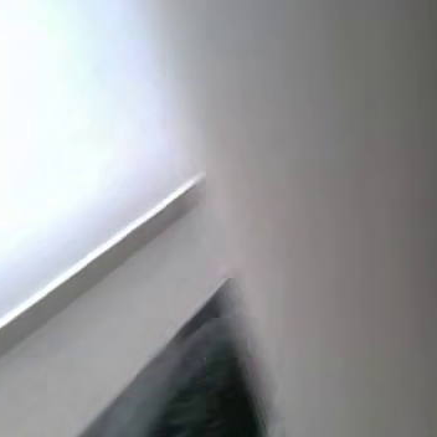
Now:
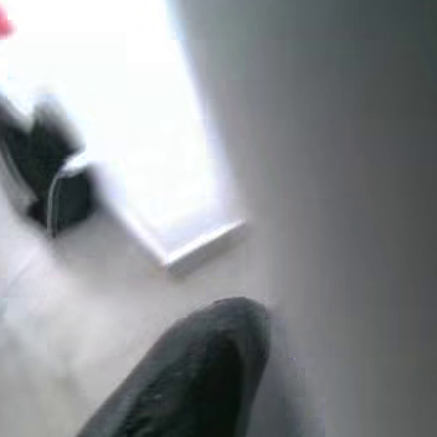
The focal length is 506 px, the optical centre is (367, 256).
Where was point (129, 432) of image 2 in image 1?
on the gripper
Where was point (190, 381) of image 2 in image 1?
on the gripper
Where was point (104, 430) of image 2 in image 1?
on the gripper
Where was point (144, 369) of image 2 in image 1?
on the gripper
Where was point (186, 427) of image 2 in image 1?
on the gripper
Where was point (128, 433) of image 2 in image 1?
on the gripper
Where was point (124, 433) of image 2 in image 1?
on the gripper
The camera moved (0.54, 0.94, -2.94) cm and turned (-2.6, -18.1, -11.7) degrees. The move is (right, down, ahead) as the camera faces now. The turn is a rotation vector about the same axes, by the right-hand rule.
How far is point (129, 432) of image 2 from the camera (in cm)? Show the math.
Match in image 1: it moves with the camera, so can't triangulate
Depth by eye ≈ 6.2 cm
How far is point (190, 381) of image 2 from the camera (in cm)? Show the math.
Match in image 1: it moves with the camera, so can't triangulate
Depth by eye ≈ 6.9 cm
